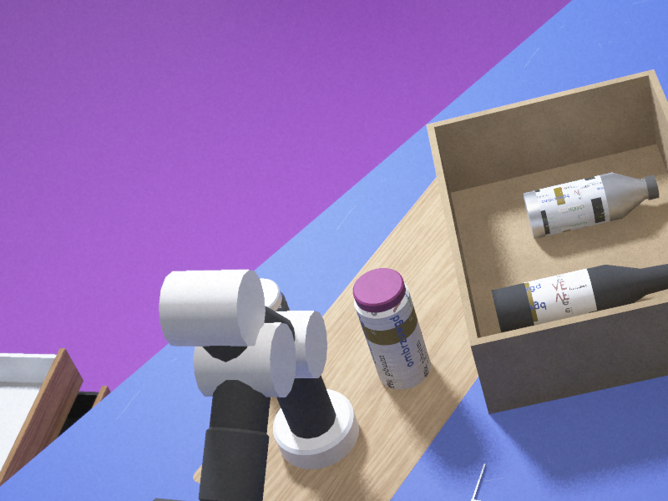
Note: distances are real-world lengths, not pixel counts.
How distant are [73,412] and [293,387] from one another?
1274mm

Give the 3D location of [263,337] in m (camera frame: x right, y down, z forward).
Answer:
(-0.069, 0.085, 1.349)

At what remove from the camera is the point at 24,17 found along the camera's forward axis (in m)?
4.339

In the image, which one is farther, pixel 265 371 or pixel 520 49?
pixel 520 49

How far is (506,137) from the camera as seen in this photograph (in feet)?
6.005

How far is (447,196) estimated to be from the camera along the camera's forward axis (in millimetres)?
1708

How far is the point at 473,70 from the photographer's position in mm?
3582

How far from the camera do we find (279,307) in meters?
1.679

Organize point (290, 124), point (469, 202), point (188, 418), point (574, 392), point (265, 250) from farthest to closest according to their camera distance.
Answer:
point (290, 124) > point (265, 250) > point (469, 202) > point (188, 418) > point (574, 392)

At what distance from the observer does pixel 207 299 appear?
1.315 meters

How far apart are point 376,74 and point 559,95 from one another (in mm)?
1906

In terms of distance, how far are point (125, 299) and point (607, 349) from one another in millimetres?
1911

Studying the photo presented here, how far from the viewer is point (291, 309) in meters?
1.807

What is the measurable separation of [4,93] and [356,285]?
8.851ft

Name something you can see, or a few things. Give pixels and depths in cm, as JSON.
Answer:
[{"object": "jar", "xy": [391, 328], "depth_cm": 158.3}]

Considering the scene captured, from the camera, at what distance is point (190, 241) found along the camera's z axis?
3372 mm

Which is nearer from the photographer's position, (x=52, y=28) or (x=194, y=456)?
(x=194, y=456)

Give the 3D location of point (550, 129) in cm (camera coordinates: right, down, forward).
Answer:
(28.5, -15.9, 182.7)
